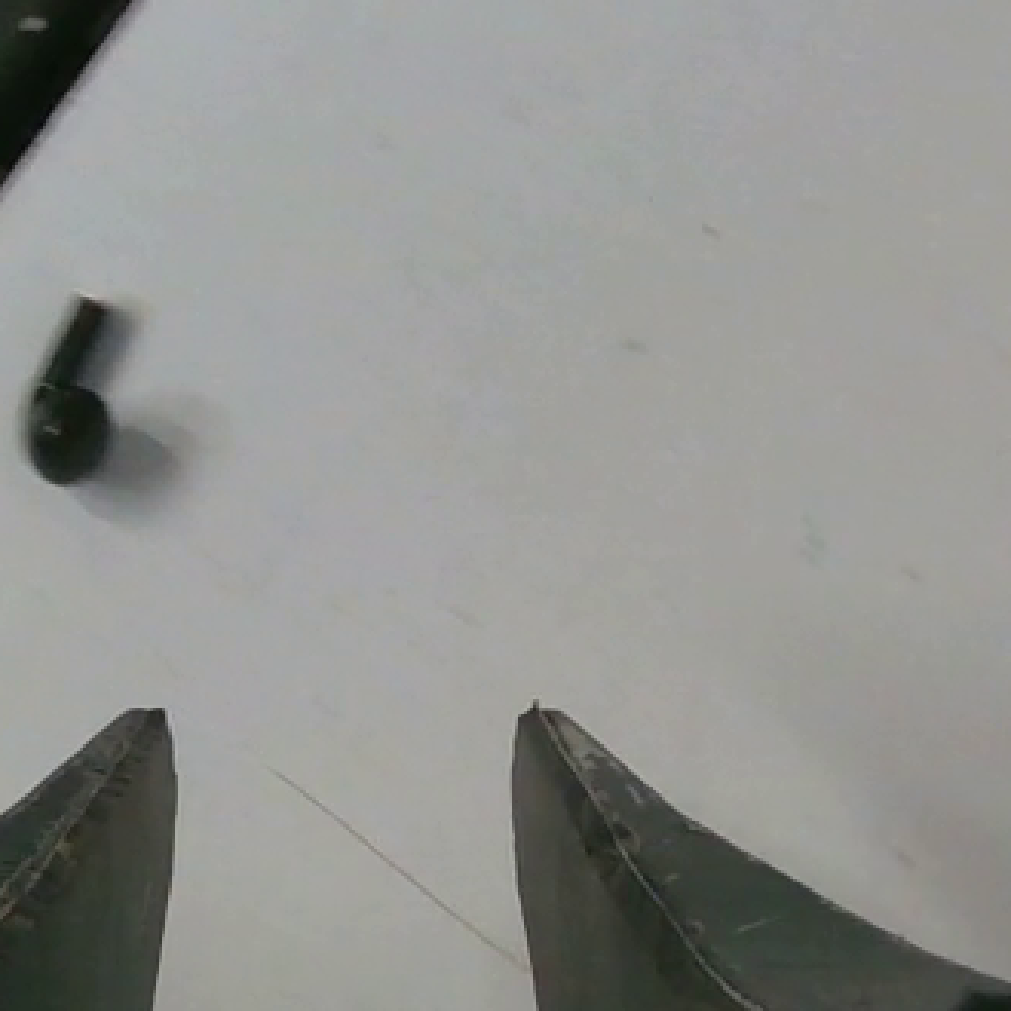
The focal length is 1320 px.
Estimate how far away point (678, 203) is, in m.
0.221
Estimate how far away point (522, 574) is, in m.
0.225
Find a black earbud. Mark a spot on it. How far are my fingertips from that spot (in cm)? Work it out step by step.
Where the fingertips would meet: pixel (340, 739), depth ≈ 14.9 cm
Black earbud: pixel (68, 412), depth ≈ 21.0 cm
Ahead = object depth - fingertip depth = 21.0 - 14.9 = 6.1 cm
Right of the fingertips ≈ -4.3 cm
Down from the fingertips ≈ -4.5 cm
Straight-line distance = sqrt(ahead^2 + right^2 + down^2) = sqrt(6.1^2 + (-4.3)^2 + (-4.5)^2) = 8.7 cm
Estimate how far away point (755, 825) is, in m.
0.230
